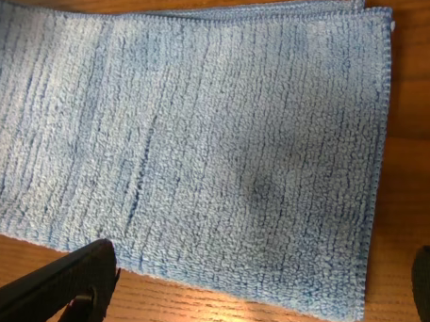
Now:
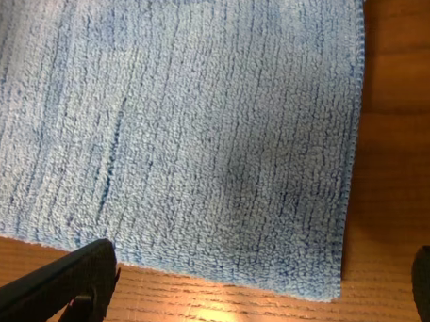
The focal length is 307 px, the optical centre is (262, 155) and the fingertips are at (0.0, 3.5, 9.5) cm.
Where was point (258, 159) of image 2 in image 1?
[283, 179]
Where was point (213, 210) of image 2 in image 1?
[238, 228]
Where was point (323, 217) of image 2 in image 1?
[348, 240]
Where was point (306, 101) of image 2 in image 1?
[332, 124]
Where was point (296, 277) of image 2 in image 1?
[320, 298]
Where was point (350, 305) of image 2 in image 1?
out of view
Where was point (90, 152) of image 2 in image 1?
[121, 166]
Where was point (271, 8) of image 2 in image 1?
[298, 34]
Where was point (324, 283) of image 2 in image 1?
[348, 306]
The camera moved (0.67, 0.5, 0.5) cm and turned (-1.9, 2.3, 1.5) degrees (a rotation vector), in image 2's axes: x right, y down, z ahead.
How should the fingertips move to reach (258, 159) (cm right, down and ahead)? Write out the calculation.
In image 1: (283, 179)
Lens distortion: small
Corrected for the turn = (283, 179) rotated by (1.9, -2.3, -1.5) degrees = (271, 168)
Disparity in x = 271 − 258 = 13 px
Pixels from centre = 271 − 262 = 9 px
Depth = (focal length × move right − pixels from centre × move ahead) / disparity = (307 × 0.67 − 9 × 0.5) / 13 = (205.69 − 4.5) / 13 = 201.19 / 13 = 15.5 cm
Right of the camera = (x − centre x) × depth / focal length = (258 − 262) × 15.5 / 307 = -0.2 cm
Down from the camera = (y − centre y) × depth / focal length = (159 − 155) × 15.5 / 307 = 0.2 cm
Offset = (right, down, depth) − fingertips = (-0.2, 0.2, 15.5) − (0.0, 3.5, 9.5) = (-0.2, -3.3, 6.0) cm
Is that point where the fingertips would close? no
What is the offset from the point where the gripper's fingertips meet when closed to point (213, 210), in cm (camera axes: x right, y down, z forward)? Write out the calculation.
In image 1: (238, 228)
Lens distortion: small
Corrected for the turn = (238, 228) rotated by (1.9, -2.3, -1.5) degrees = (228, 218)
Disparity in x = 228 − 213 = 15 px
Pixels from centre = 228 − 262 = -34 px
Depth = (focal length × move right − pixels from centre × move ahead) / disparity = (307 × 0.67 − (-34) × 0.5) / 15 = (205.69 − (-17)) / 15 = 222.69 / 15 = 14.8 cm
Right of the camera = (x − centre x) × depth / focal length = (213 − 262) × 14.8 / 307 = -2.4 cm
Down from the camera = (y − centre y) × depth / focal length = (210 − 155) × 14.8 / 307 = 2.7 cm
Offset = (right, down, depth) − fingertips = (-2.4, 2.7, 14.8) − (0.0, 3.5, 9.5) = (-2.4, -0.8, 5.3) cm
Is that point where the fingertips would close? no
